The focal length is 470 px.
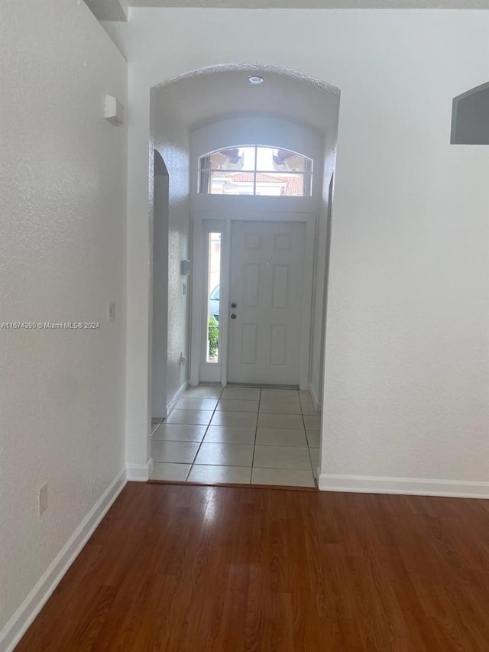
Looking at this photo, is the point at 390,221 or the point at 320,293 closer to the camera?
the point at 390,221

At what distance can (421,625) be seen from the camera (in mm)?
1844

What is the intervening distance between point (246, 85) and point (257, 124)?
4.24 ft

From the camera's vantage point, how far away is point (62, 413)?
204cm

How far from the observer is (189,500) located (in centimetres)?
279

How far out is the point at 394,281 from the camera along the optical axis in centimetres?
283

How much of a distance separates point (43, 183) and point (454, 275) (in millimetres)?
2258

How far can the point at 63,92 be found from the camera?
6.37 ft

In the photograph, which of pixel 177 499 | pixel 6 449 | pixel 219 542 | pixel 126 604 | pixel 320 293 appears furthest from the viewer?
pixel 320 293

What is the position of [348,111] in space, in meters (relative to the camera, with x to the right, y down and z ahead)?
(0.60, -1.24, 2.76)

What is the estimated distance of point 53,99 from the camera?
1.86 metres

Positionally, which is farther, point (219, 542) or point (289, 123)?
point (289, 123)

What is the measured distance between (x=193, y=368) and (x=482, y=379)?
341 centimetres

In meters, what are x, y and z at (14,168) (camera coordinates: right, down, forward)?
(-0.78, -0.53, 1.60)

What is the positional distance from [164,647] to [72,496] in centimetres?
79

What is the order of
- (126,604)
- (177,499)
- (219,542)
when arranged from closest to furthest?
(126,604), (219,542), (177,499)

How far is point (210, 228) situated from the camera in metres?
5.46

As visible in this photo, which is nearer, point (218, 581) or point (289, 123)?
point (218, 581)

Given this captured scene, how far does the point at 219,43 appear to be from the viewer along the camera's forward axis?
2.74m

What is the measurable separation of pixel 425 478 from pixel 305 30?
9.00ft

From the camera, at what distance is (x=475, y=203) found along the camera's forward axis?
2756 mm

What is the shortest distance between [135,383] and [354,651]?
185 centimetres

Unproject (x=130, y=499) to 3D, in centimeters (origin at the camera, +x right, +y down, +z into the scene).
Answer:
(-67, 102, 278)
